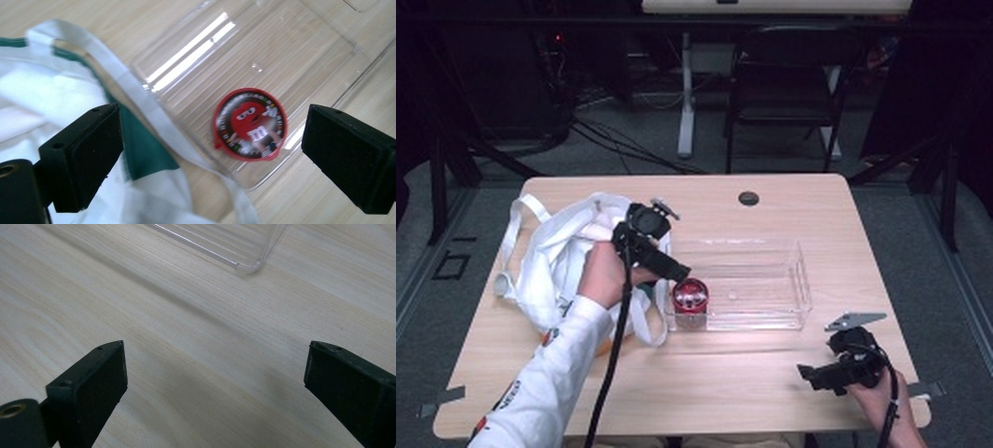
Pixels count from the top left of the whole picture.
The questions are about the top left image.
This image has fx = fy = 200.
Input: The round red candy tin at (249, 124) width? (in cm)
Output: 6.3 cm
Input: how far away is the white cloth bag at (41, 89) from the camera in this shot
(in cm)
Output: 20.9 cm
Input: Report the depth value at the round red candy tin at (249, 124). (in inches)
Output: 6.7 in
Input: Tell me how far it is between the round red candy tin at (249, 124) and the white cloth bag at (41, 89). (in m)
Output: 0.212 m
